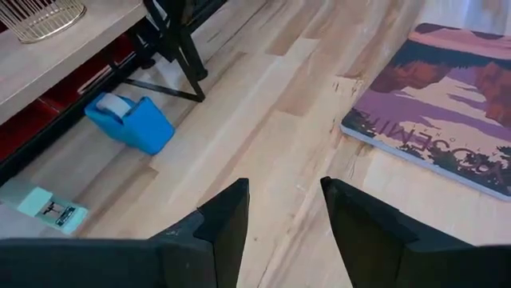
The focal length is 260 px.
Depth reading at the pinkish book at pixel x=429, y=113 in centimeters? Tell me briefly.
Roughly 27.3 cm.
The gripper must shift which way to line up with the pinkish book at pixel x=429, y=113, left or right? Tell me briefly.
Right!
